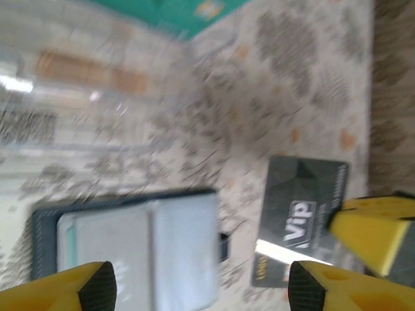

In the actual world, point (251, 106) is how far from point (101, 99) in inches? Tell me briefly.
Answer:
About 6.7 in.
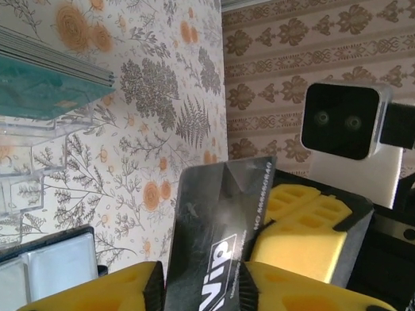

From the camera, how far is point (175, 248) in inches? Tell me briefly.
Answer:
It's about 3.4 in away.
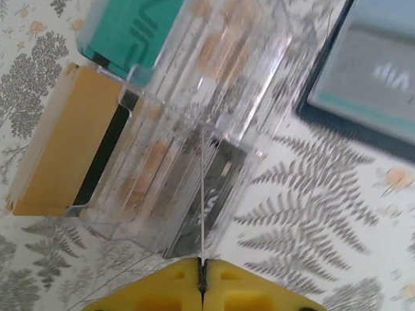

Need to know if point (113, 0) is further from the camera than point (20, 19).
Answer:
no
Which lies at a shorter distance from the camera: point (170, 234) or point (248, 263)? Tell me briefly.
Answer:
Point (170, 234), I think.
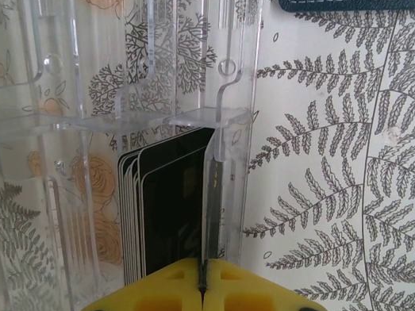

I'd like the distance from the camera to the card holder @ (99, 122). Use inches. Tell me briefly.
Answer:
Estimated at 6.2 in.
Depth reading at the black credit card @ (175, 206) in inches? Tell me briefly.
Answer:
I'd say 4.4 in.
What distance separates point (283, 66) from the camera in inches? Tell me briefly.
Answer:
4.8 in, roughly.
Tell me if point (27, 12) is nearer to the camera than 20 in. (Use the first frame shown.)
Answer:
yes
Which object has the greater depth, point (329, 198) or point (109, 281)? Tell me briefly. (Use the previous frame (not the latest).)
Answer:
I'd go with point (109, 281).
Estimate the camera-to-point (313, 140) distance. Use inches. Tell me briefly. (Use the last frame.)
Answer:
Roughly 5.0 in from the viewpoint.
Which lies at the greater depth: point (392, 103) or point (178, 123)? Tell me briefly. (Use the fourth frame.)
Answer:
Point (178, 123), by depth.
